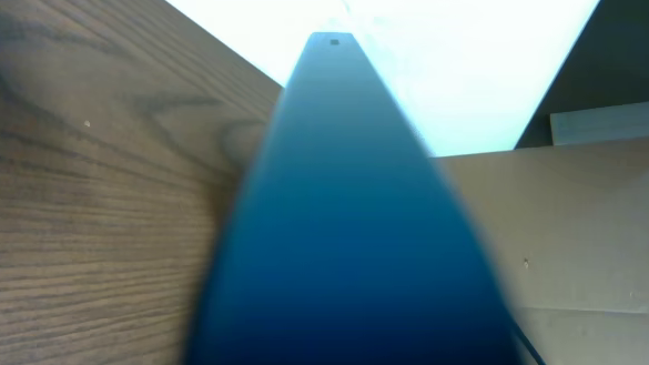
Estimate the real-world distance between point (36, 206) and point (531, 287). I need it in mm. Reply in plain English. 990 millimetres
How far off is point (142, 129) from whoever took this picture in mm? Reply in plain English. Looks like 275 millimetres.
is the camera less than 530 millimetres away from point (78, 273)
(yes/no) yes
How much is the distance from point (121, 311) to point (526, 13) in mm? Reply in plain English. Somewhere around 460 millimetres.
Which one is deeper in the image, point (164, 352) or point (531, 287)? Reply in plain English. It would be point (531, 287).
How far back from the lens is point (36, 206) in mm? Reply in plain English. It's 202 millimetres away.
Which would the camera see as farther away: point (121, 311) or point (526, 13)? Reply in plain English. Point (526, 13) is further away.
Please estimate how far point (164, 352) lies from point (142, 129). I need it in mm. Reply in plain English. 174 millimetres
